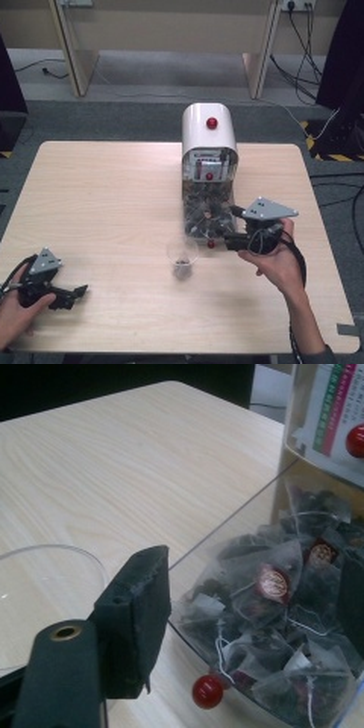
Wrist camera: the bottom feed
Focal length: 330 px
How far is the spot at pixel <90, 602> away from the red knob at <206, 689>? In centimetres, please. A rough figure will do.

13 centimetres

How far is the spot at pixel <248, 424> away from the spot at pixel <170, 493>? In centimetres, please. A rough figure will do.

20 centimetres

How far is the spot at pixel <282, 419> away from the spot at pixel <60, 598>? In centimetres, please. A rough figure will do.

191 centimetres

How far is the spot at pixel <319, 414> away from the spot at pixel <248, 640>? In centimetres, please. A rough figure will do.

14 centimetres

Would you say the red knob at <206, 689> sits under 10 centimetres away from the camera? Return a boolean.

False

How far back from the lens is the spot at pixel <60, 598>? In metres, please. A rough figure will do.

0.27 metres

